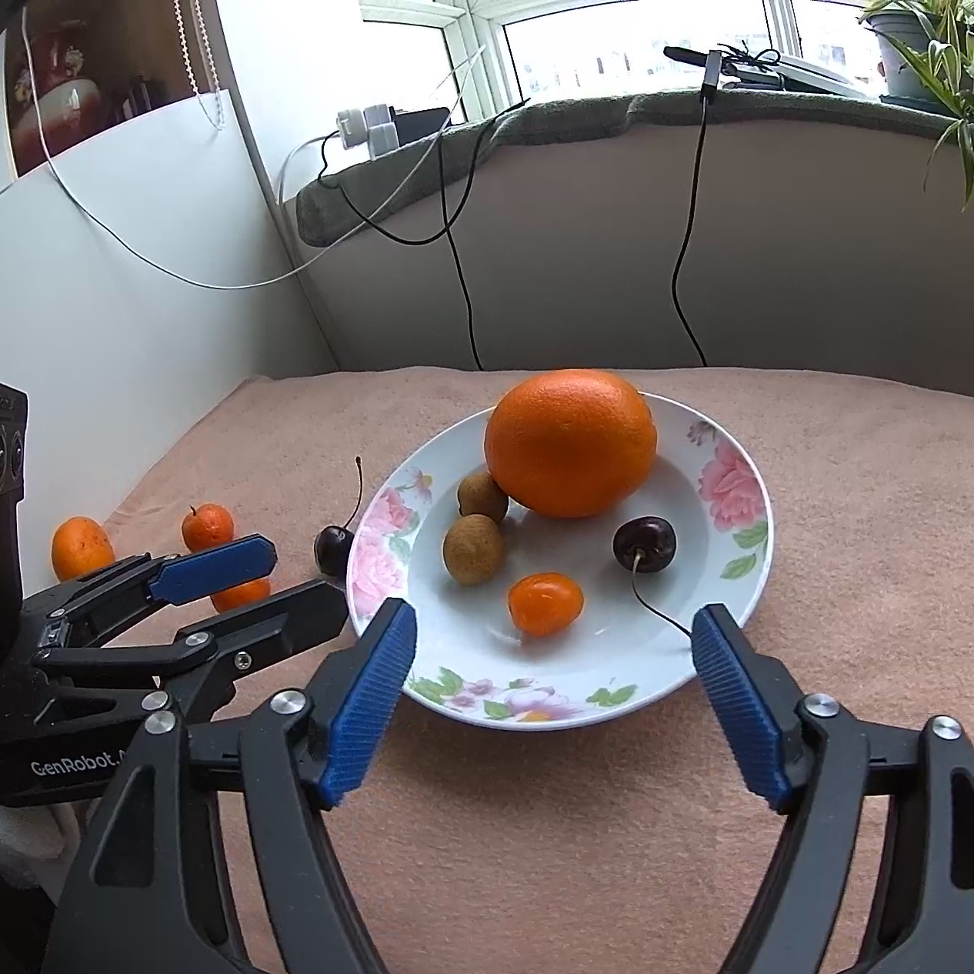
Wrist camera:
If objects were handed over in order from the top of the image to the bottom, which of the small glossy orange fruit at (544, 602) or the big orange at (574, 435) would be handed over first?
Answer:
The big orange.
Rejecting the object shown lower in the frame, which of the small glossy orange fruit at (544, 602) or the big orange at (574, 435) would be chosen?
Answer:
The big orange.
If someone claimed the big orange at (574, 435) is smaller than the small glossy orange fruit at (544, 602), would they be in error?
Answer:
Yes.
